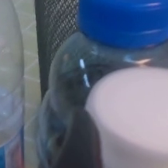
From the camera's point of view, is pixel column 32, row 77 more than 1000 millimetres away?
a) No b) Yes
a
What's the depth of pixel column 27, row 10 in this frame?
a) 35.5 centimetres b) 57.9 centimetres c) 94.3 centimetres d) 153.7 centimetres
b
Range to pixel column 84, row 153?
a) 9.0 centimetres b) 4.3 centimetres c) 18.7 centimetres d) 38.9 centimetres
a
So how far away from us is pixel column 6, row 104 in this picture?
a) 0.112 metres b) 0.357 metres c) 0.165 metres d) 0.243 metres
d
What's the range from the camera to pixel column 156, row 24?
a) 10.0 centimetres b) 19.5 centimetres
b
